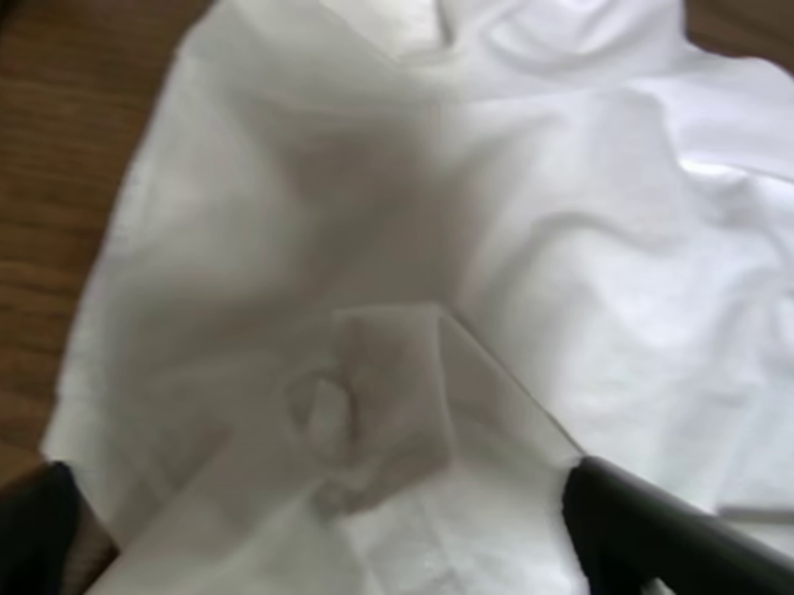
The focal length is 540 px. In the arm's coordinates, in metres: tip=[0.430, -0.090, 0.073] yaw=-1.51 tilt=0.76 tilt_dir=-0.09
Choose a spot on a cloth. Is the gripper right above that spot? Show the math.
Cloth: pixel (493, 174)
Where the gripper would land: (282, 476)
Error right in the picture ≈ 0.079 m
Error up in the picture ≈ 0.114 m
Picture right, in the arm's axes = (cos(yaw), sin(yaw)) = (cos(-1.51), sin(-1.51)) = (0.061, -0.998)
Picture up, in the arm's axes = (-sin(yaw), cos(yaw)) = (0.998, 0.061)
Move = error right * picture right + error up * picture up = 0.079 * (0.061, -0.998) + 0.114 * (0.998, 0.061) = (0.119, -0.072) m
Target = tip + move = (0.430, -0.090) + (0.119, -0.072) = (0.549, -0.162) m
Distance to move = sqrt(0.119^2 + (-0.072)^2) = 0.139 m
Lined up (within 0.02 m)? 0.139 >= 0.02, so no
